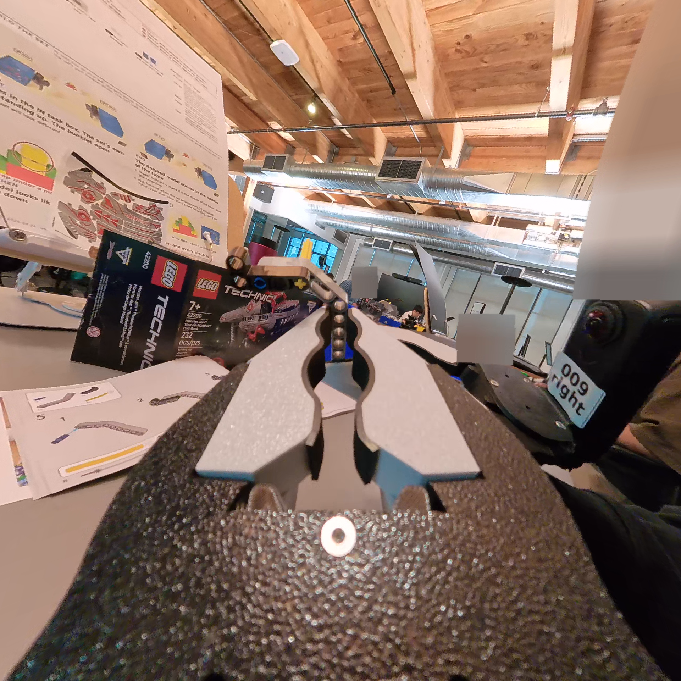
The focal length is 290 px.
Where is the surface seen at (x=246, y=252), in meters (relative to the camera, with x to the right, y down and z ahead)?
(-0.038, -0.036, 0.116)

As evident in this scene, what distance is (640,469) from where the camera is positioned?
78.7 centimetres

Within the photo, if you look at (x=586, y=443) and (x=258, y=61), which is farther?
(x=258, y=61)

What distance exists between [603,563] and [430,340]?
182 mm

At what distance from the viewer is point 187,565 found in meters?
0.05

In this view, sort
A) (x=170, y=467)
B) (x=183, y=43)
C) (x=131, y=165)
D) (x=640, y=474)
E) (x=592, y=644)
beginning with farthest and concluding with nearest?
(x=640, y=474)
(x=183, y=43)
(x=131, y=165)
(x=170, y=467)
(x=592, y=644)

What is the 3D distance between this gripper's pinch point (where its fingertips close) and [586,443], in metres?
0.17

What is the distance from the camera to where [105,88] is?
1.204ft

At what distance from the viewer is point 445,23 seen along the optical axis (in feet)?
8.44

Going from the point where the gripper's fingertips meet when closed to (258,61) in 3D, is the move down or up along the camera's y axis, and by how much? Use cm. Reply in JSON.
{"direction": "up", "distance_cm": 373.9}

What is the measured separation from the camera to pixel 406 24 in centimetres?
242.3

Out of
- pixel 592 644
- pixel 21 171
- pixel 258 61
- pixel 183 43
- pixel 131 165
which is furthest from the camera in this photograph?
pixel 258 61

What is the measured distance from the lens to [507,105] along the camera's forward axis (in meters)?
3.19

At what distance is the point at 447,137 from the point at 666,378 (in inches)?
152.42

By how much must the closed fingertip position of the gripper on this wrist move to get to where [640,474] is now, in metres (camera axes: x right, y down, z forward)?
(0.826, 0.382, 0.634)

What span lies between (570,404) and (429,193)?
14.420ft

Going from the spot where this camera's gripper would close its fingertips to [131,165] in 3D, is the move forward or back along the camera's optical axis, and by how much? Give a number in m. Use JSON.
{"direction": "forward", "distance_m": 0.227}

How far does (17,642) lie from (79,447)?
112 mm

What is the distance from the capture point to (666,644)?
0.16m

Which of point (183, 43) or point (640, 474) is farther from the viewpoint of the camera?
point (640, 474)

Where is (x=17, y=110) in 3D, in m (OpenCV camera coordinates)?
(-0.337, -0.240, 0.298)

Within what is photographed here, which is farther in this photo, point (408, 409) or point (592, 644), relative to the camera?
point (408, 409)

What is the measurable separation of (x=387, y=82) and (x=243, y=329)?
443.0cm

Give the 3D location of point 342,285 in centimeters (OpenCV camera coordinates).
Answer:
(1.3, -42.9, 223.8)

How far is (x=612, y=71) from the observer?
8.168 ft

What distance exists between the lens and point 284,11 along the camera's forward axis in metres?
2.81

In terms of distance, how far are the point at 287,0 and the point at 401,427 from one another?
14.228ft
